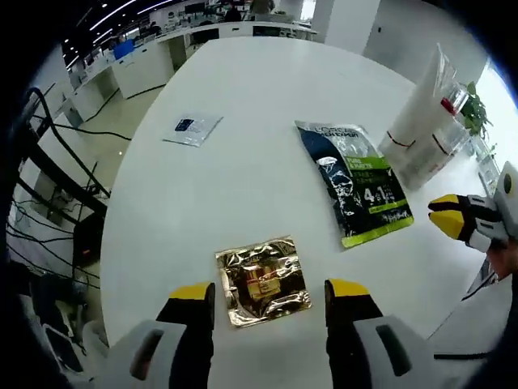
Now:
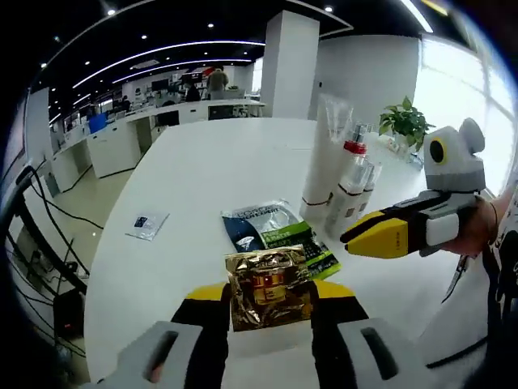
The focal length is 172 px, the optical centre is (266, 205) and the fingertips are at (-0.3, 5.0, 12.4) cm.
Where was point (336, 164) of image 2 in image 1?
[430, 115]
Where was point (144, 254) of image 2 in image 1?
[190, 164]
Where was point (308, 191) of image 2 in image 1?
[397, 129]
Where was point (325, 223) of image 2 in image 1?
[404, 168]
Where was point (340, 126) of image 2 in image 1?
[441, 83]
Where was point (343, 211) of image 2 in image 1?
[430, 165]
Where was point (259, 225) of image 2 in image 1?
[341, 147]
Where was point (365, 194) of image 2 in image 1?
[450, 157]
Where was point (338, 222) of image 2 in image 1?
[421, 173]
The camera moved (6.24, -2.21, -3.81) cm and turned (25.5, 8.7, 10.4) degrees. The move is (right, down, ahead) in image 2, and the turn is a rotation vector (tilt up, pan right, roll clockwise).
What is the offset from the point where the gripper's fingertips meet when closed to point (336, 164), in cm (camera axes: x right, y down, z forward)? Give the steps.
Match in image 1: (430, 115)
Lens distortion: too large to triangulate
Estimated depth ≈ 21.2 cm
Right of the camera ≈ 9.3 cm
Down from the camera ≈ -5.5 cm
From the fingertips = (right, down, depth) - fingertips = (9.3, -5.5, 21.2) - (-0.3, 5.0, 12.4) = (9.6, -10.5, 8.8) cm
Is that point where the fingertips would close? no
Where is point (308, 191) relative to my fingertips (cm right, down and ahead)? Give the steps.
Match in image 1: (397, 129)
Lens distortion: too large to triangulate
Estimated depth ≈ 24.1 cm
Right of the camera ≈ 6.1 cm
Down from the camera ≈ -1.9 cm
From the fingertips = (right, down, depth) - fingertips = (6.1, -1.9, 24.1) - (-0.3, 5.0, 12.4) = (6.4, -6.9, 11.7) cm
Is that point where the fingertips would close? no
